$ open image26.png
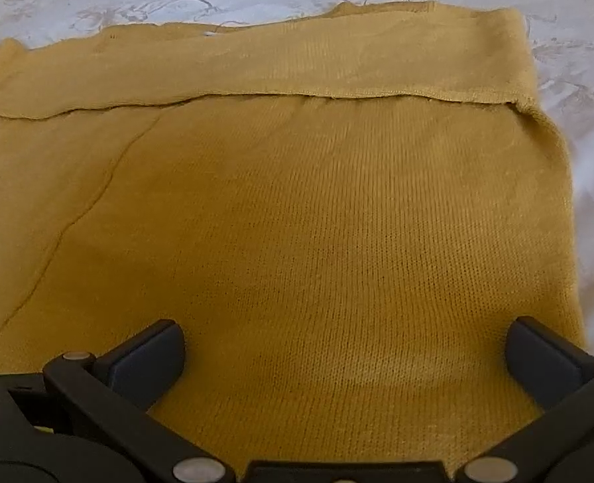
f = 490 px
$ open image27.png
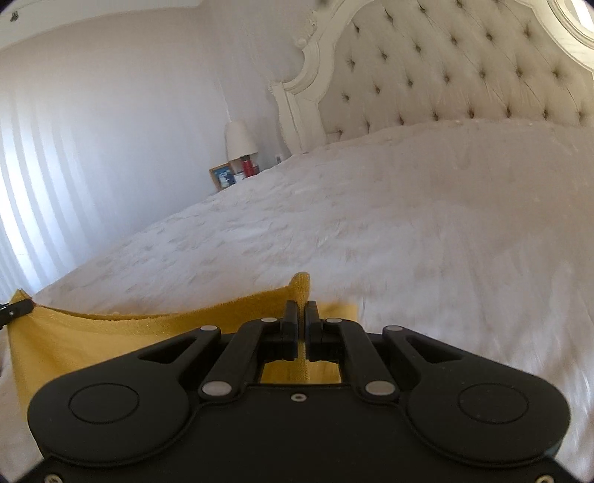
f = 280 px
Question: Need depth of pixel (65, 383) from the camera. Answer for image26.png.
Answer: Depth: 7.9 cm.

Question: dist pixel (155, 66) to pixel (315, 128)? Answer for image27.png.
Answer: Approximately 104.5 cm.

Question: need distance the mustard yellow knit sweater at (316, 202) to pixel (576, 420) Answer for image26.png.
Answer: ~11.4 cm

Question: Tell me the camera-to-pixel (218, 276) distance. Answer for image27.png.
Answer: 43.8 cm or so.

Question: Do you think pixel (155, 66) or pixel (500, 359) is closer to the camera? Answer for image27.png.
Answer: Should be pixel (500, 359).

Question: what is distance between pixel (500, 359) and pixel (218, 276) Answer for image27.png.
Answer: Straight line: 40.7 cm.

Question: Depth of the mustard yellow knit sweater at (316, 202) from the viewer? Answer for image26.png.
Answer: Depth: 16.2 cm.

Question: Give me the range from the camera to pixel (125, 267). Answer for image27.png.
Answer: Depth: 59.1 cm.

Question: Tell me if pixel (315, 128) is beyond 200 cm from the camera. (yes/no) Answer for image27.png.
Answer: No

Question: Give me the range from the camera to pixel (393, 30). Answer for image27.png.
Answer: It's roughly 75.5 cm from the lens.

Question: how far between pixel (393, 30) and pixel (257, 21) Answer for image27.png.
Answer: Approximately 81.4 cm.

